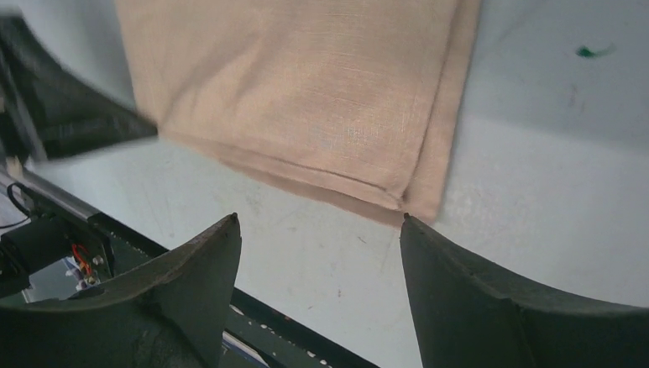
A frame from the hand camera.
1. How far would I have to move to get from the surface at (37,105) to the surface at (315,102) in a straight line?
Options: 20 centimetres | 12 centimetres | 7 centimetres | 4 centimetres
20 centimetres
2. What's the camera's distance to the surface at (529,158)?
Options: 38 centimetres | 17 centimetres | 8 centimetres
17 centimetres
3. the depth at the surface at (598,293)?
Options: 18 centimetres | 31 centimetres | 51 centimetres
18 centimetres
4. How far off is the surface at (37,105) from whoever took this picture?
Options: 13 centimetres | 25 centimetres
25 centimetres
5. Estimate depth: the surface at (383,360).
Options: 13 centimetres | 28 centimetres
28 centimetres
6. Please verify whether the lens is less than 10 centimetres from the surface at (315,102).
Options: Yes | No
No
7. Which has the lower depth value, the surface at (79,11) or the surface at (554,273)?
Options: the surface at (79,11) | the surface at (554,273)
the surface at (554,273)
